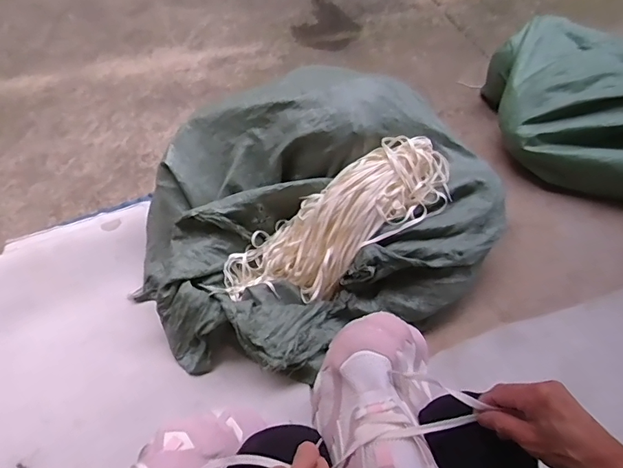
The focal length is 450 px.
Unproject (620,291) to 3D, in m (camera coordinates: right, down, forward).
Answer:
(0.716, 0.133, 1.045)

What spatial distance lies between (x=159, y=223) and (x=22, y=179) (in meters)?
0.58

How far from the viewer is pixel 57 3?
2043mm

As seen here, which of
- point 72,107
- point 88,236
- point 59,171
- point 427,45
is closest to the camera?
point 88,236

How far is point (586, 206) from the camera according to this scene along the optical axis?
4.082 feet

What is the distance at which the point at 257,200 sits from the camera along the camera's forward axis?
999mm

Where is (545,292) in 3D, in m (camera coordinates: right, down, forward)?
(0.553, 0.139, 1.065)

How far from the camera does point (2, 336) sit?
40.31 inches

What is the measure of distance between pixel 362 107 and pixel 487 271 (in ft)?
1.61

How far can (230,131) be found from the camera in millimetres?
1035

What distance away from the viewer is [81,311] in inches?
41.63

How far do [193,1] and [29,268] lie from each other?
1.47 metres

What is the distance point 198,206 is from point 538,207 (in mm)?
875

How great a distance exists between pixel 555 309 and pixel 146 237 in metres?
0.98

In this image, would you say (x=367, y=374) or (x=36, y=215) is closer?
(x=367, y=374)

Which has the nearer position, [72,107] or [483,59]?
[72,107]

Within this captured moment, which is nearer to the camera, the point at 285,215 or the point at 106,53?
the point at 285,215

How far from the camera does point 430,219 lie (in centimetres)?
96.8

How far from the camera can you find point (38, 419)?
0.92 meters

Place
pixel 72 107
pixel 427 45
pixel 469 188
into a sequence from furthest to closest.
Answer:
pixel 427 45, pixel 72 107, pixel 469 188

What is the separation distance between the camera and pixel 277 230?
1053mm

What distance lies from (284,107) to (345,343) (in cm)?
64.3

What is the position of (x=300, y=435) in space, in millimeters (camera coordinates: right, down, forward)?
(-13, 232, 522)
